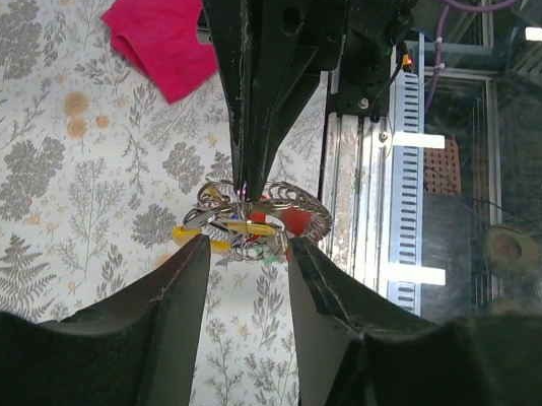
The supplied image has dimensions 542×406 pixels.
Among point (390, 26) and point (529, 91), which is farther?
point (529, 91)

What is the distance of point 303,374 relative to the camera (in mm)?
109

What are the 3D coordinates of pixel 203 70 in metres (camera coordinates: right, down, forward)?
(-0.097, -0.191, 0.560)

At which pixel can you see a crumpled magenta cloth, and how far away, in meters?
(157, 31), 0.559 meters

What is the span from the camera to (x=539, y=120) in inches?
21.45

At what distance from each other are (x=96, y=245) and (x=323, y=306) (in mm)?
493

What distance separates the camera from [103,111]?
0.563 metres

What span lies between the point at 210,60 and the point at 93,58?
7.39 inches

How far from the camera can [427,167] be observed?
529 mm

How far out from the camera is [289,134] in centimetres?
54.5

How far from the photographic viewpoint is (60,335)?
1.63 inches

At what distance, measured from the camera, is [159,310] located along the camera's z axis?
0.259 ft

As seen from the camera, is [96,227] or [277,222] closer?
[277,222]

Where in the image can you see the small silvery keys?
(244,229)

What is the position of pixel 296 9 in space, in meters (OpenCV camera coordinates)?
(0.010, -0.072, 0.145)

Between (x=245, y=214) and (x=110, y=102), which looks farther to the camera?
(x=110, y=102)

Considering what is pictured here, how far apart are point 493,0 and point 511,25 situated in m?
0.051

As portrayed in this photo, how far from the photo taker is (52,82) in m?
0.579

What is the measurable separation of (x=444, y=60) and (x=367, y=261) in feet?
1.040
